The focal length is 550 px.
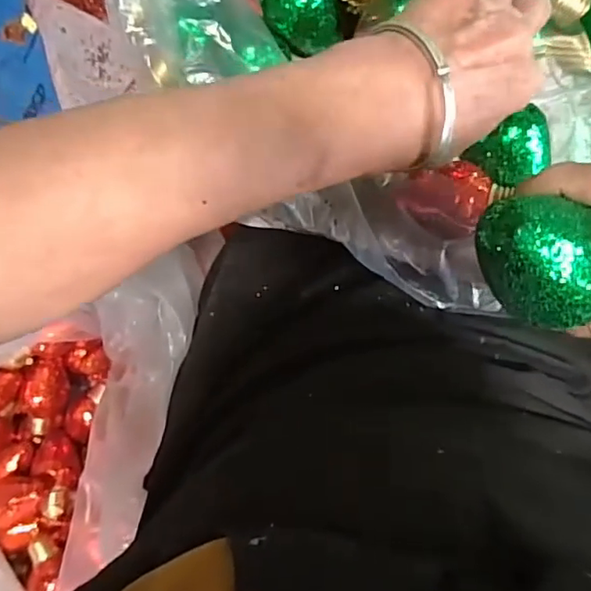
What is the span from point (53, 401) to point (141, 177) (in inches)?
22.54

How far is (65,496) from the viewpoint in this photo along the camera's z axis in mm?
656

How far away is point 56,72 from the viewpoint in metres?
0.444

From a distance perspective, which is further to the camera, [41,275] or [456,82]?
[456,82]

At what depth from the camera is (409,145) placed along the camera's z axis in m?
0.213

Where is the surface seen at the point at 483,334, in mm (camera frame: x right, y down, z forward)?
(118, 23, 343)

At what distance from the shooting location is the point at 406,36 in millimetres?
207

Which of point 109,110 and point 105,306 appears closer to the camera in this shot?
point 109,110

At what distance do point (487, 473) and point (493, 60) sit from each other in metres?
0.169

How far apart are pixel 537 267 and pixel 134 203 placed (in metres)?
0.141

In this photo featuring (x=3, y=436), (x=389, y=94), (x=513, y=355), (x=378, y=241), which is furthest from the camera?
(x=3, y=436)

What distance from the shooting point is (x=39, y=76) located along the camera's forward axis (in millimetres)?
455

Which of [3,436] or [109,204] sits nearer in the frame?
[109,204]

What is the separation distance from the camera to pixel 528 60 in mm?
225

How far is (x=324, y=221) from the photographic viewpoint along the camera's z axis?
39.3cm

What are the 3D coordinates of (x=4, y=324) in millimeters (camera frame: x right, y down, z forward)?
(-94, 8, 188)

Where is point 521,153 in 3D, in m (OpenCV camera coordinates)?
(0.145, -0.091, 0.338)

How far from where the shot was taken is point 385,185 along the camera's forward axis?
1.167ft

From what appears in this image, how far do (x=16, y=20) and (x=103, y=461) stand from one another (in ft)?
1.328

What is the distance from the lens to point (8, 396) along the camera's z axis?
2.183ft

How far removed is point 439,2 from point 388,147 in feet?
0.233

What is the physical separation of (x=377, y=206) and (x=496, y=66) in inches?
7.09

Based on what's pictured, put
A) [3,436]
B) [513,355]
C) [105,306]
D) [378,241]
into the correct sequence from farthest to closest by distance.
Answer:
[3,436] → [105,306] → [378,241] → [513,355]
